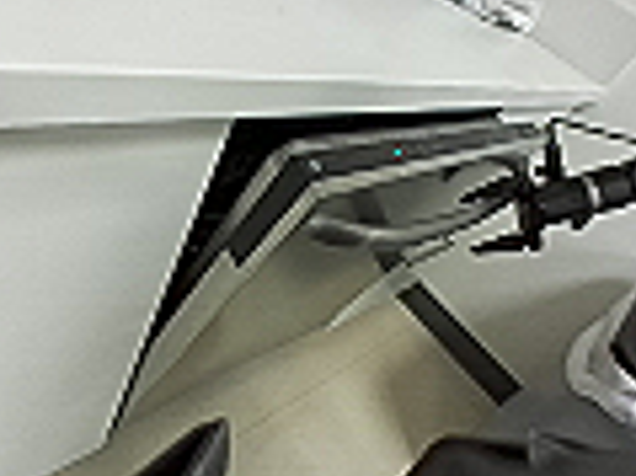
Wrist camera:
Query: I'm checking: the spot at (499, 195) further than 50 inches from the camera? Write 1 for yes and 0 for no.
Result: 0
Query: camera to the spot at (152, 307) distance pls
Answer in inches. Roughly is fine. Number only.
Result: 25
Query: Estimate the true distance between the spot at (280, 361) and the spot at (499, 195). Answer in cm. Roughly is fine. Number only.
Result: 82
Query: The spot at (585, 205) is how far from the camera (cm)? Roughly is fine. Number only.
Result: 69
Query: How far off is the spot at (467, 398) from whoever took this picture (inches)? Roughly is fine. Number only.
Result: 61
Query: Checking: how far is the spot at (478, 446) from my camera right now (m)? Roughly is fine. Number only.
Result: 0.29
